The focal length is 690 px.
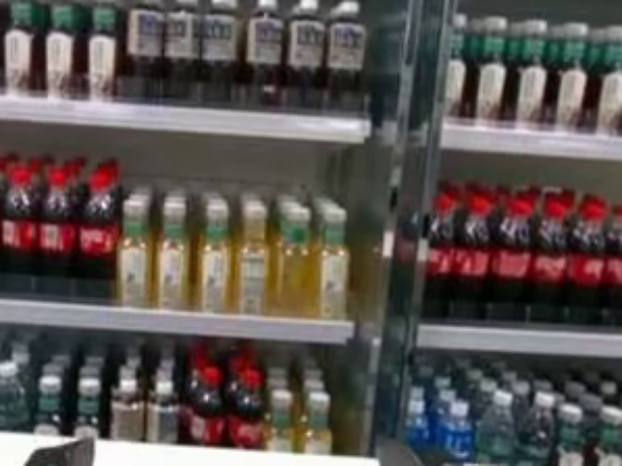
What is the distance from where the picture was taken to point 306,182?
156.2 cm

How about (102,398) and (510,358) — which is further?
(510,358)

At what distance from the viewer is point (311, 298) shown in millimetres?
1283

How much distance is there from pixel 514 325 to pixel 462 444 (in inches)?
9.51

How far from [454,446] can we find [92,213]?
0.798 metres

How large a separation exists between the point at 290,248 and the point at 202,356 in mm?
285

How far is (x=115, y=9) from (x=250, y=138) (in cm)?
43.1

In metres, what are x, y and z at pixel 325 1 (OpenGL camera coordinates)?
(0.024, 0.487, -1.512)

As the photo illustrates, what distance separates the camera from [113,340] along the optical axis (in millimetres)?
1447

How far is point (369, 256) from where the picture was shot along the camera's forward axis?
1.232 meters

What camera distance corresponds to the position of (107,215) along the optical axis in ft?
3.928

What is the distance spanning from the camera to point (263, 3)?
124.6cm

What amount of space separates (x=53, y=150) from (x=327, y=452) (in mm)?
866

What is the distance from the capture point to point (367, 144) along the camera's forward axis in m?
1.283

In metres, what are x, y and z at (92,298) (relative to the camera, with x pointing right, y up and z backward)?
(-0.399, -0.118, -1.207)

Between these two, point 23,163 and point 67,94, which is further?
point 23,163

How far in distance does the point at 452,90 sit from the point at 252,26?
37.5cm

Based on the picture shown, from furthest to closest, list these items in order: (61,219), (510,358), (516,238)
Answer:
(510,358) → (516,238) → (61,219)

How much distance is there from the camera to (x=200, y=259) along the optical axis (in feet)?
4.058

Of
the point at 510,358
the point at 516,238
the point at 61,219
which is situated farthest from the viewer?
the point at 510,358

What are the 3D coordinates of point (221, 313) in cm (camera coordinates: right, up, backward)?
(-16.5, -14.7, -124.4)

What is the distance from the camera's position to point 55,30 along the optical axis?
1177 millimetres
